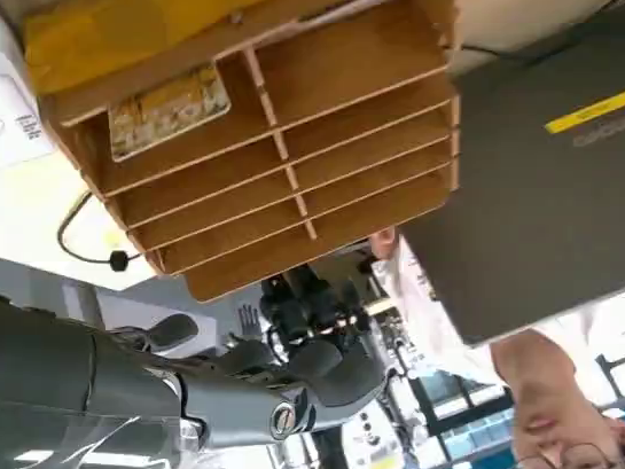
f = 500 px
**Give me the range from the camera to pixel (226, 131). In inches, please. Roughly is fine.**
Roughly 11 in.

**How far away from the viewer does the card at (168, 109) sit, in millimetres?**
Maybe 214 mm.

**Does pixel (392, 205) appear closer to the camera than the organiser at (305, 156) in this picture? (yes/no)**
No.

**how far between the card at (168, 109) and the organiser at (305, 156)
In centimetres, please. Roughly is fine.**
Around 10 cm, point to point.

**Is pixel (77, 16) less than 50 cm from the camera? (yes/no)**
Yes.

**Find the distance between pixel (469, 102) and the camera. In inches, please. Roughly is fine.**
It's roughly 18 in from the lens.

